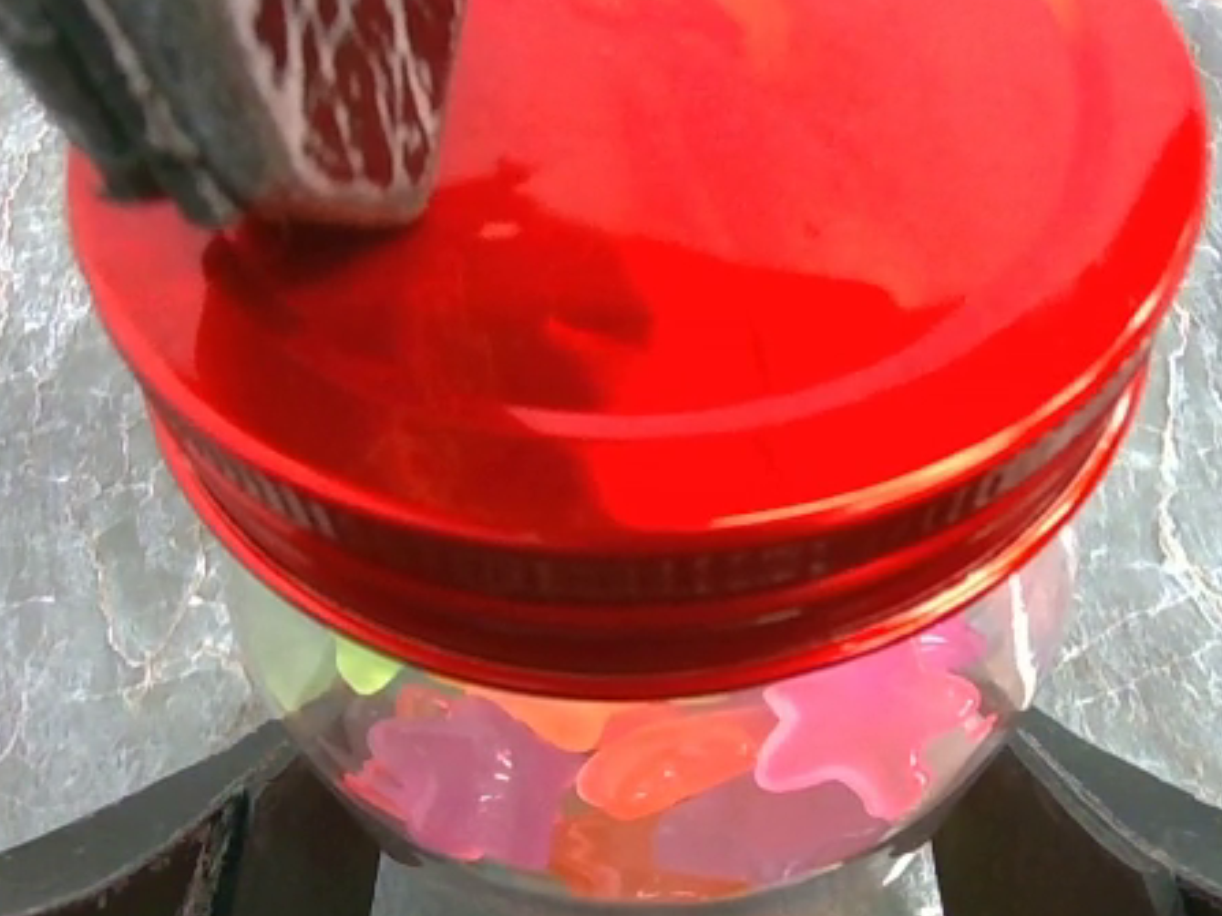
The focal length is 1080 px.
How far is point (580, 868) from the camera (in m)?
0.08
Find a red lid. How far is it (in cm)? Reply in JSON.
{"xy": [747, 354], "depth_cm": 4.8}
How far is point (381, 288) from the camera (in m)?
0.05
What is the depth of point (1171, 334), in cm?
21.8
